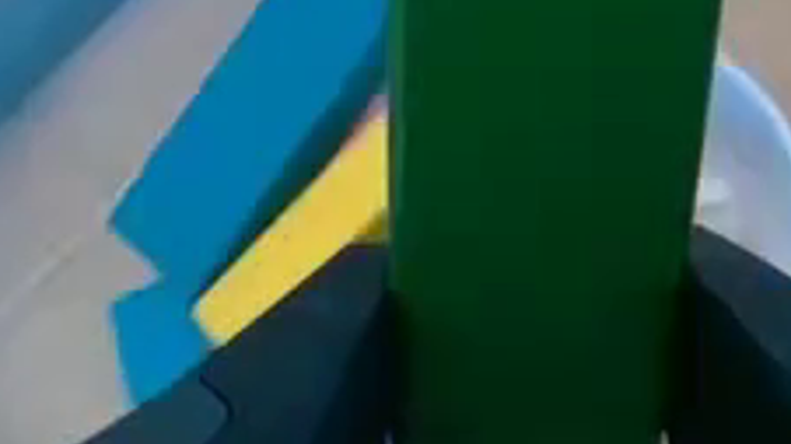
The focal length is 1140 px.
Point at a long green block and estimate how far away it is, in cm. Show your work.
Position in the image: (561, 117)
Opposite edges: (390, 171), (698, 171)
Span in pixels = 698 - 390 = 308 px
Actual span ≈ 2.4 cm
Distance from the camera = focal length · actual span / span in pixels = 1140 · 2.4 / 308 = 8.9 cm
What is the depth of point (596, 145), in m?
0.09
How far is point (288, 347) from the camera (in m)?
0.08
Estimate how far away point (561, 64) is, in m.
0.09
